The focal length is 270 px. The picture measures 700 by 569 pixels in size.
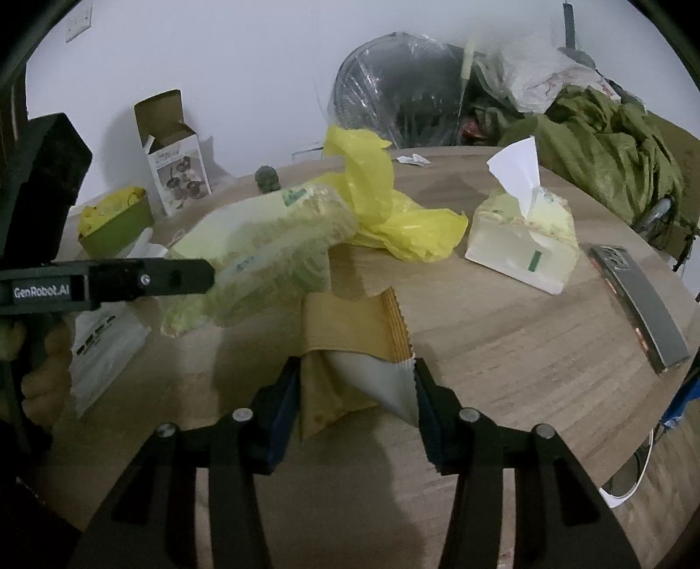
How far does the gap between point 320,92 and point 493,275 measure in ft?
2.338

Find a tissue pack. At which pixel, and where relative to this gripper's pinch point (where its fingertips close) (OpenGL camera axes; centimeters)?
(521, 237), offset (12.6, 7.8, -4.3)

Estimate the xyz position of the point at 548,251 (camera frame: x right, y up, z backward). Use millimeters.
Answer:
(148, 31, -164)

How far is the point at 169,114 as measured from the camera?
313 millimetres

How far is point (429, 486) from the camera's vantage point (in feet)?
0.340

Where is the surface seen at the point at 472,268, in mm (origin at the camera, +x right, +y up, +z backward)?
(101, 20, -213)

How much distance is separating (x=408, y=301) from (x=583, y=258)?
0.210 meters

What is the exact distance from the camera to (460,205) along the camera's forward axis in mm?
299

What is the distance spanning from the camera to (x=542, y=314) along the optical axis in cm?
16.8

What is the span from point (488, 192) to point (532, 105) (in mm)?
458

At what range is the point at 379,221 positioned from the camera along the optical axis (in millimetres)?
157

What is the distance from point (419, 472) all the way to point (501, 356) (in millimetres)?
89

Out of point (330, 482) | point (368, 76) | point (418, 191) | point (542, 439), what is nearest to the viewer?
point (542, 439)

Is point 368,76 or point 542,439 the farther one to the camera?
point 368,76

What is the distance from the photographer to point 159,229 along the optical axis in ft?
1.133

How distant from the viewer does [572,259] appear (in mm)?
158

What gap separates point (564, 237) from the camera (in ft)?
0.517

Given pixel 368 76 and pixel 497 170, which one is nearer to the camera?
pixel 497 170
